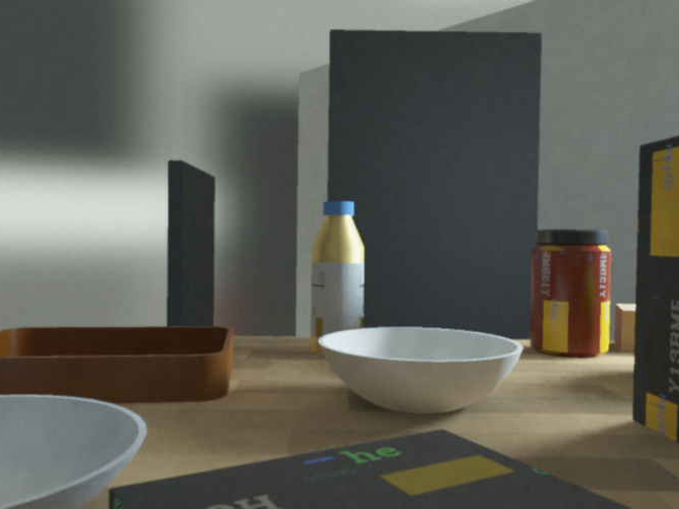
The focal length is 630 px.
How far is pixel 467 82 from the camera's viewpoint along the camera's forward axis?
1565 millimetres

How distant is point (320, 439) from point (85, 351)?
286 mm

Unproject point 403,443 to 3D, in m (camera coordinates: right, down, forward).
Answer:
(0.025, 0.074, 0.247)

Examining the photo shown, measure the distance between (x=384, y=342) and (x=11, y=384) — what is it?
258 mm

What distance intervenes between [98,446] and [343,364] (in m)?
0.156

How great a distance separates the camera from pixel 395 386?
0.373m

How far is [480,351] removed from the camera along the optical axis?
461 millimetres

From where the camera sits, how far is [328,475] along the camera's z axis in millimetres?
213

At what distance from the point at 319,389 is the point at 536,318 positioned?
261 mm

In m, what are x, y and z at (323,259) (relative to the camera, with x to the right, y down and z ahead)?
(-0.015, 0.004, 0.598)

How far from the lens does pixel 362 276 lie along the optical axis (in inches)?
24.05

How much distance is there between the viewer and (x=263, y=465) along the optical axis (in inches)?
8.73

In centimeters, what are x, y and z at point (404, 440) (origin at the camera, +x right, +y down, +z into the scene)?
(2.6, 7.4, 25.0)

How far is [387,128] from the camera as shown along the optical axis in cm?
156.7

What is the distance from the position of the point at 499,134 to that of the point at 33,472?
4.761 feet

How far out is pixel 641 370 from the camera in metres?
0.380

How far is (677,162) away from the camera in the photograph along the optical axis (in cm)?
34.7
